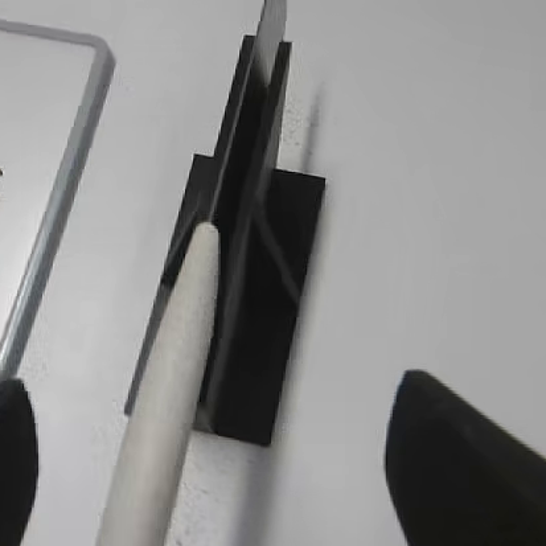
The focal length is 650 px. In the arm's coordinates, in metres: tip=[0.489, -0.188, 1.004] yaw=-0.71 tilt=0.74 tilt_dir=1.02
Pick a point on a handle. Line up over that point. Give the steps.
Handle: at (159, 462)
Where the gripper would land: (271, 471)
Gap right in the picture ≈ -0.026 m
Gap up in the picture ≈ -0.002 m
Picture right, in the arm's axes = (cos(yaw), sin(yaw)) = (cos(-0.71), sin(-0.71)) = (0.758, -0.652)
Picture up, in the arm's axes = (-sin(yaw), cos(yaw)) = (0.652, 0.758)
Move = gap right * picture right + gap up * picture up = -0.026 * (0.758, -0.652) + (-0.002) * (0.652, 0.758) = (-0.021, 0.015) m
Target = tip + move = (0.489, -0.188) + (-0.021, 0.015) = (0.468, -0.173) m
Length of the move = sqrt((-0.021)^2 + 0.015^2) = 0.026 m
Already lined up (within 0.02 m)? 0.026 >= 0.02, so no
